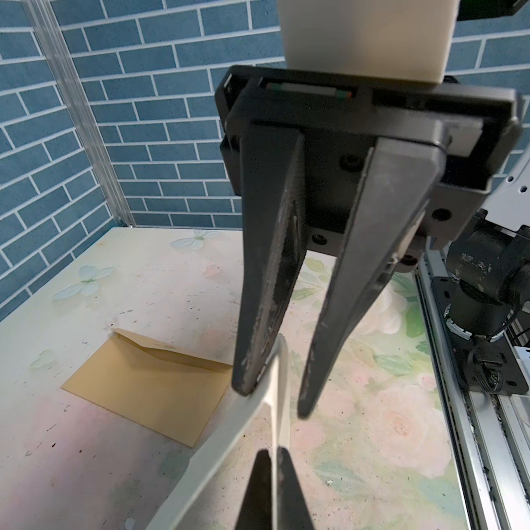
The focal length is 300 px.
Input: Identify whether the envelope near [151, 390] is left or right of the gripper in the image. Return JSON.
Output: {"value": "left"}
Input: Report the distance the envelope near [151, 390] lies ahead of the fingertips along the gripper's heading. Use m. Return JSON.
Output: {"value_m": 0.239}
